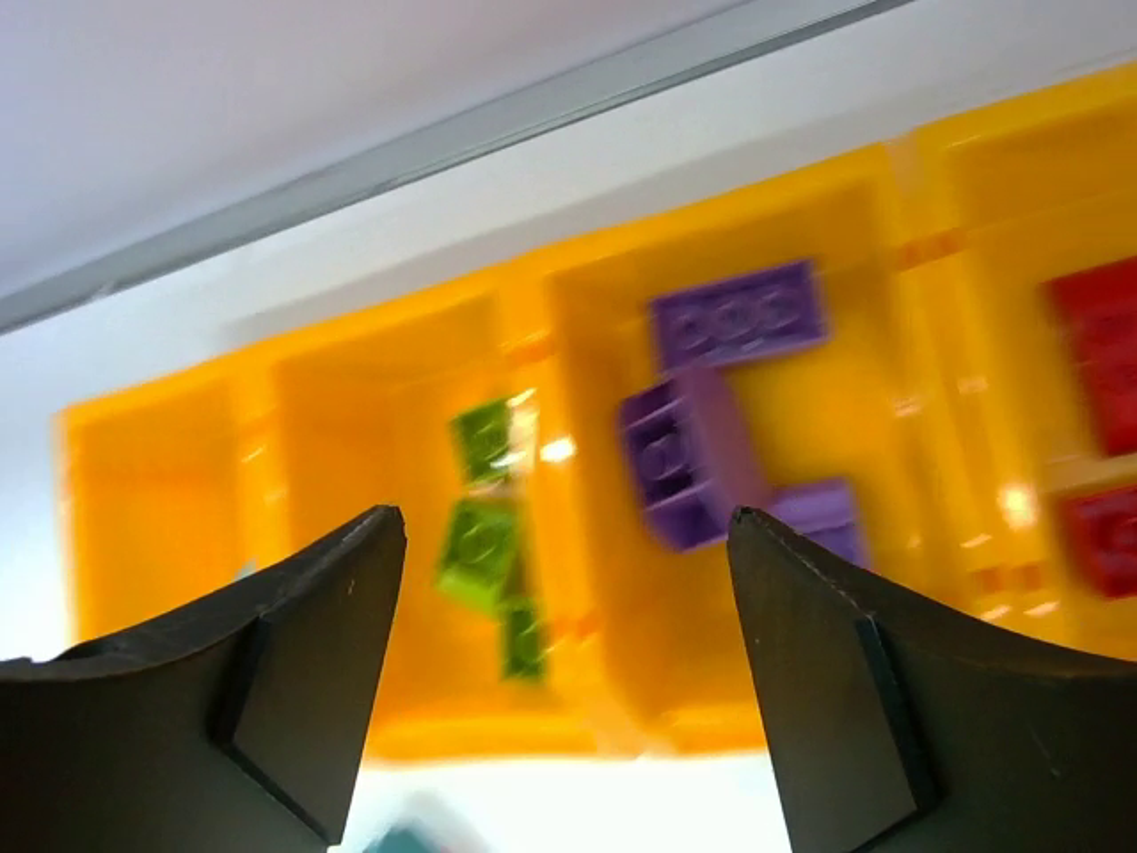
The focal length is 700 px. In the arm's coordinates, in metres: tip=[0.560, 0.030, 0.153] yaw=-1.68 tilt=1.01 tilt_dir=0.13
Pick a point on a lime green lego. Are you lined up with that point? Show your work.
Lime green lego: at (480, 551)
Going straight down, the gripper lands at: (676, 513)
Gap right in the picture ~ -0.088 m
Gap up in the picture ~ -0.016 m
Picture right, in the arm's axes = (cos(yaw), sin(yaw)) = (cos(-1.68), sin(-1.68)) = (-0.109, -0.994)
Picture up, in the arm's axes = (-sin(yaw), cos(yaw)) = (0.994, -0.109)
Move = gap right * picture right + gap up * picture up = -0.088 * (-0.109, -0.994) + (-0.016) * (0.994, -0.109) = (-0.006, 0.089) m
Target = tip + move = (0.560, 0.030) + (-0.006, 0.089) = (0.554, 0.119) m
Distance to move = sqrt((-0.006)**2 + 0.089**2) = 0.089 m
Lined up (within 0.02 m)? 0.089 >= 0.02, so no
